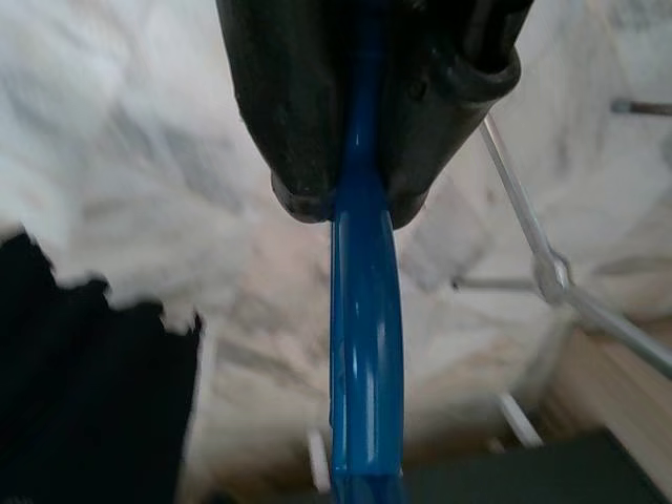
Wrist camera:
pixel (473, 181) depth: 86.5 centimeters
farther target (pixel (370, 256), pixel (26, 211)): pixel (26, 211)
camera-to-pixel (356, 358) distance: 6.9 centimeters
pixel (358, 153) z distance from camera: 7.3 centimeters
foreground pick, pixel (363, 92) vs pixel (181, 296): pixel (363, 92)
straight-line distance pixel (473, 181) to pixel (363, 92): 85.6 centimeters
